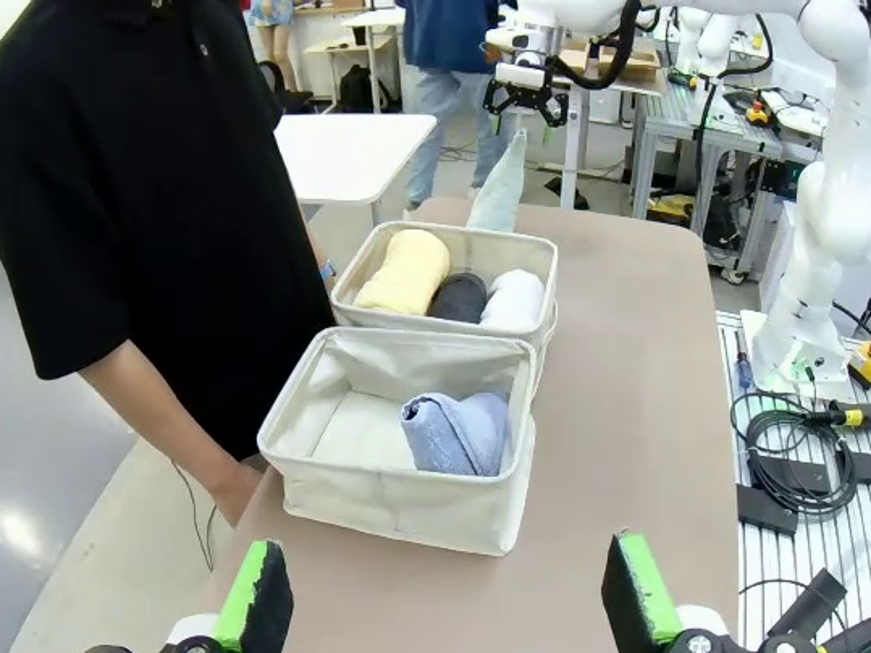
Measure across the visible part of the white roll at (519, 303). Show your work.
Physical span ≈ 8.0 cm
Endpoints: (489, 295), (543, 309)
Span in pixels = √((543 − 489)² + (309 − 295)²) = 56 px
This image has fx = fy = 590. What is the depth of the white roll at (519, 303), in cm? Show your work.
Distance from the camera = focal length × physical span / span in pixels = 590 × 8.0 / 56 = 84.3 cm
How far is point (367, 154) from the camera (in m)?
1.447
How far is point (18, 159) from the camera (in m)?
0.443
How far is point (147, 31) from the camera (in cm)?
49.8
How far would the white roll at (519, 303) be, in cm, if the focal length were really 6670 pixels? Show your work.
Distance from the camera = focal length × physical span / span in pixels = 6670 × 8.0 / 56 = 952.9 cm
